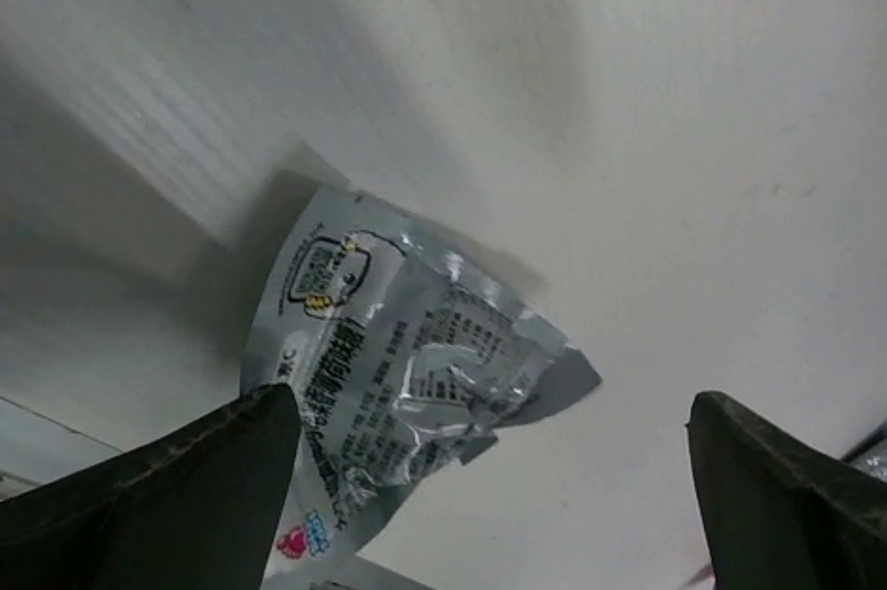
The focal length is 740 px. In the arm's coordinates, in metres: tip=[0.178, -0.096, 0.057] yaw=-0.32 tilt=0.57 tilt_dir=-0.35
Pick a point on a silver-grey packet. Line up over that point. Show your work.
Silver-grey packet: pixel (408, 351)
Where the gripper would land: (433, 318)
Offset right in the image ≈ -0.008 m
Offset up in the image ≈ -0.005 m
Image right, in the arm's axes = (cos(yaw), sin(yaw)) = (cos(-0.32), sin(-0.32)) = (0.949, -0.315)
Image up, in the arm's axes = (-sin(yaw), cos(yaw)) = (0.315, 0.949)
Move = offset right × image right + offset up × image up = -0.008 × (0.949, -0.315) + (-0.005) × (0.315, 0.949) = (-0.009, -0.002) m
New position = tip + move = (0.178, -0.096) + (-0.009, -0.002) = (0.169, -0.098) m
Length of the move = √((-0.009)² + (-0.002)²) = 0.009 m
Already lined up (within 0.02 m)? 0.009 < 0.02, so yes
